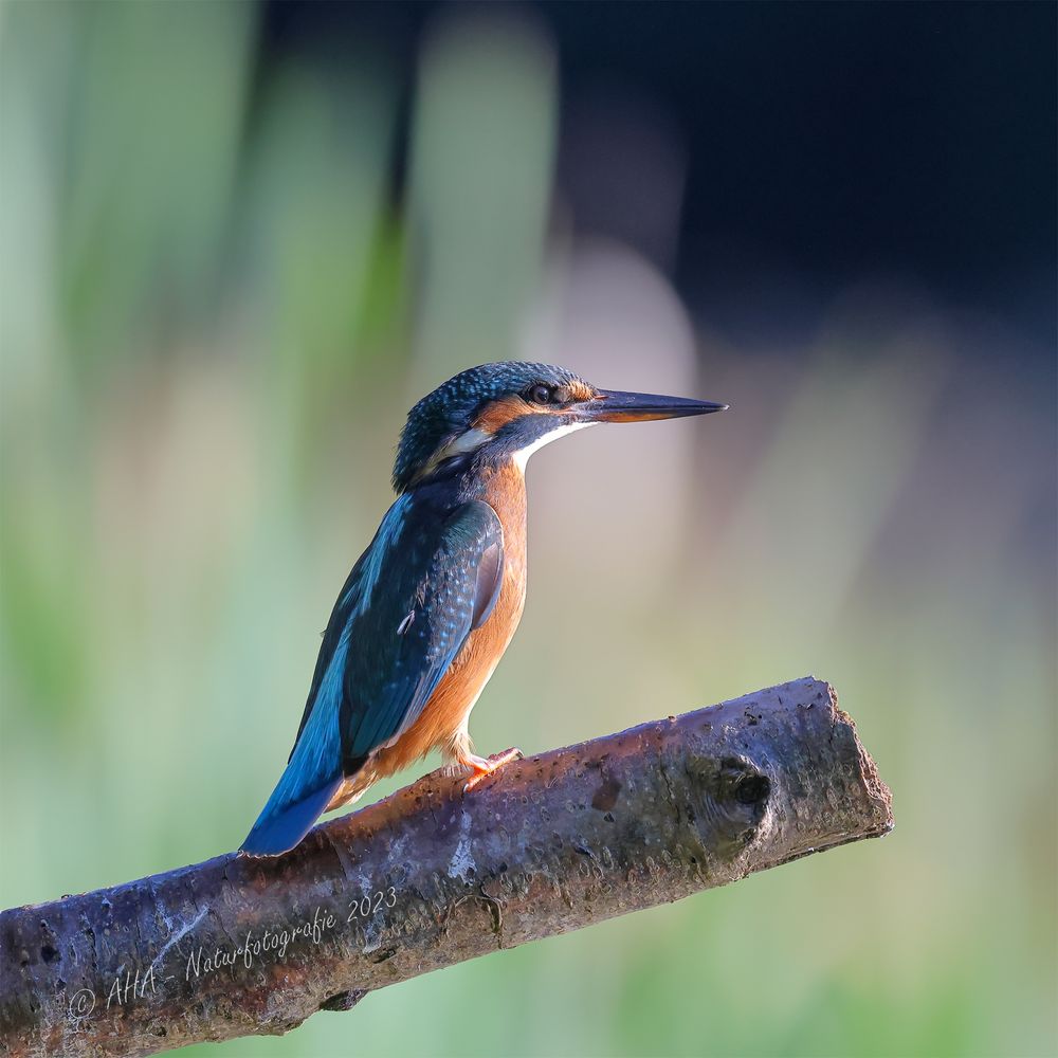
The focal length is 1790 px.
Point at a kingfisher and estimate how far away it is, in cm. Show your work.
Position in the image: (435, 589)
Endpoints: (283, 852), (553, 369)
Apparent span = √((553 - 283)² + (852 - 369)²) = 553 px
Real span ≈ 13.0 cm
Depth = focal length × real span / apparent span = 1790 × 13.0 / 553 = 42.1 cm
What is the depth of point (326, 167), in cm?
61.7
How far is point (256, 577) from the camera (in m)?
0.54
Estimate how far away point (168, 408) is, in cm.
59.2
